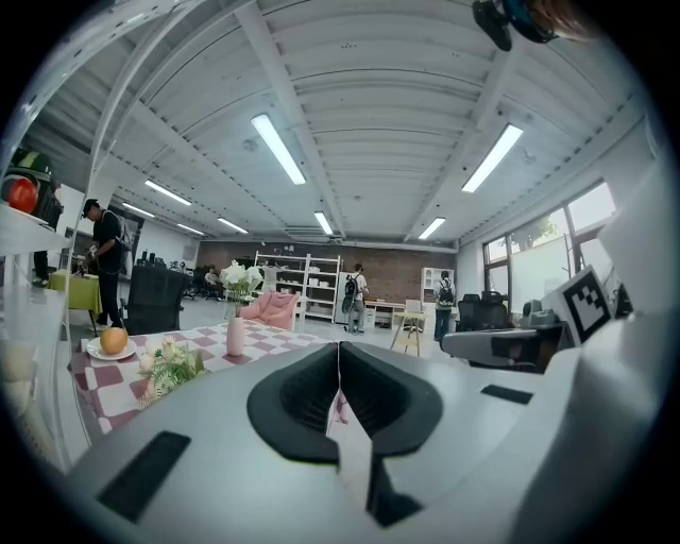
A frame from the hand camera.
What's the camera depth reading for the vase at pixel (x=236, y=337), in m? Roughly is fine. Answer in a sentence.
Answer:
Seen from the camera, the vase at pixel (x=236, y=337) lies at a depth of 0.4 m.
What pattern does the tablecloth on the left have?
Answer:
It has a checkered pattern of white and dusty pink or mauve squares.
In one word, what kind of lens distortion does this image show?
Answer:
Fisheye
Report the depth value at pixel (x=235, y=162). I need it in m. Roughly is fine. Answer in a sentence.
Answer:
Relative to the camera, pixel (x=235, y=162) sits at a depth of 2.2 m.
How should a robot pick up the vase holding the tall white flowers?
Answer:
Grip its body gently, keeping it upright
Calculate the distance from the vase at pixel (x=236, y=337) to pixel (x=208, y=237). I need it in m. Roughly is fine. Answer in a sentence.
Answer:
The vase at pixel (x=236, y=337) and pixel (x=208, y=237) are 6.7 m apart.
Which is nearer to the camera, would you say: pixel (x=327, y=269) or pixel (x=481, y=311)? Answer in a sentence.
Answer:
Of pixel (x=327, y=269) and pixel (x=481, y=311), the shallower in depth is pixel (x=481, y=311).
